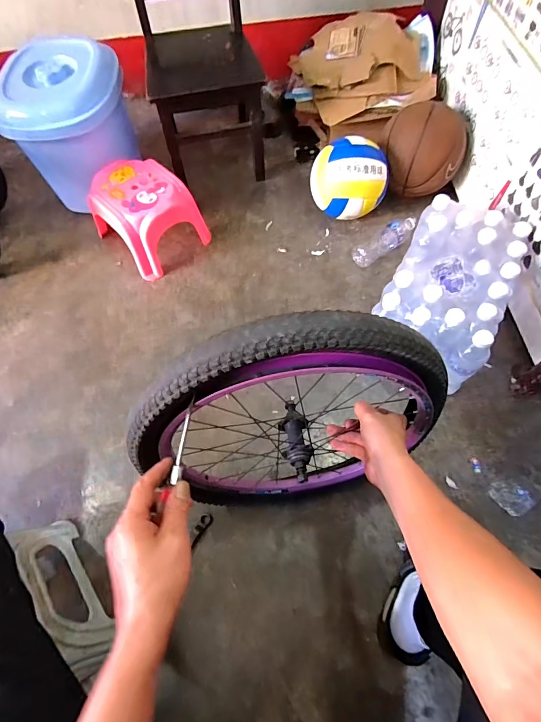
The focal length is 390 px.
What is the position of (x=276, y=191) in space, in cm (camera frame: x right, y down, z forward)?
(1.9, -53.1, 123.9)

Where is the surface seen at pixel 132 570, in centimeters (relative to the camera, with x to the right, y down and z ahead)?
(-12.1, 18.4, 34.6)

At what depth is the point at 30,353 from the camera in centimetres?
100.8

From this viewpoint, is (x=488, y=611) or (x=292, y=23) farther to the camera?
(x=292, y=23)

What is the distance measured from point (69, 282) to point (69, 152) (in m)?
0.338

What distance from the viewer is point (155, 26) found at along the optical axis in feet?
4.120

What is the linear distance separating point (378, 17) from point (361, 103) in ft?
0.963

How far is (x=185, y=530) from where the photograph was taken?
0.378 m

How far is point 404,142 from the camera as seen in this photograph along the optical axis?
102.9 centimetres

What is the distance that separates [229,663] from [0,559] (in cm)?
42.0

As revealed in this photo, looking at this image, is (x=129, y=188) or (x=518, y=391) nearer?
(x=518, y=391)

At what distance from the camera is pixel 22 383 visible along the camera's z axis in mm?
971

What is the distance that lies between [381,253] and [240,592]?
2.932ft

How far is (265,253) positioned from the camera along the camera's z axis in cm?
112.4

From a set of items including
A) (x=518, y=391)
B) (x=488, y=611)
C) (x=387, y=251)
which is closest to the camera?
(x=488, y=611)

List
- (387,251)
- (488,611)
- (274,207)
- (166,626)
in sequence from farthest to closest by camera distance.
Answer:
(274,207) > (387,251) > (166,626) > (488,611)

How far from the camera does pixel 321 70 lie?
1162 millimetres

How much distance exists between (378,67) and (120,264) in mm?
933

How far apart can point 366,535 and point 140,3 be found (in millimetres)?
1392

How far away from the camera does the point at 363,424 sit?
529 mm

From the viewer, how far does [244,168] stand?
1.292 meters

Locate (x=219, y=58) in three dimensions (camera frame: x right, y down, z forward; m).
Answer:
(-0.132, -0.788, 1.027)

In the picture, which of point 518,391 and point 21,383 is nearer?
point 518,391
